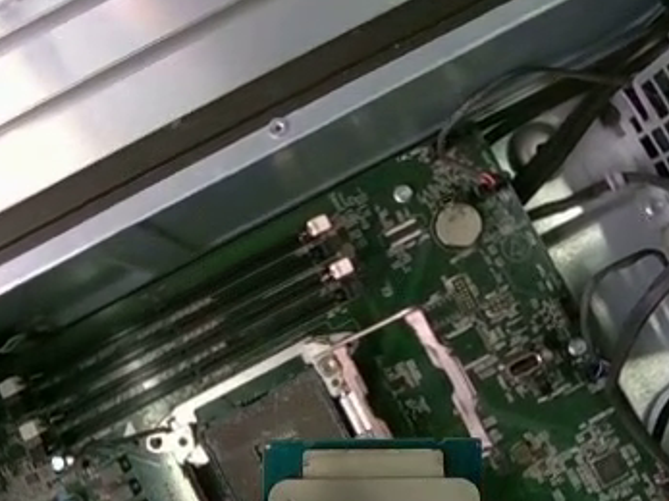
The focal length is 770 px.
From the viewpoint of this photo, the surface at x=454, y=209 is 33 cm away.
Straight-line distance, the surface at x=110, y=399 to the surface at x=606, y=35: 26 cm.
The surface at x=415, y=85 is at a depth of 20 cm.
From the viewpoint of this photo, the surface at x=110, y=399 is 33 cm away.
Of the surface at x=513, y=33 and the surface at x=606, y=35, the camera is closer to the surface at x=513, y=33.
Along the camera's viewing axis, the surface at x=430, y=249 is 34 cm out.
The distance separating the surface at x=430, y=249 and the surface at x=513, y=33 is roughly 15 cm.
